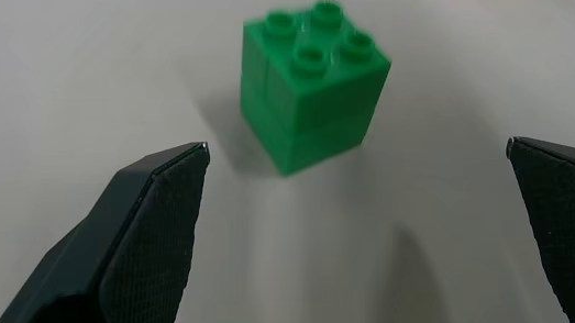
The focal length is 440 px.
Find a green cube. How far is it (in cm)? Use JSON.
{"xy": [313, 70], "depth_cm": 11.1}
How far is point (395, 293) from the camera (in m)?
0.112
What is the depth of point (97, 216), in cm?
6.5
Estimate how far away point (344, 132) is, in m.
0.133
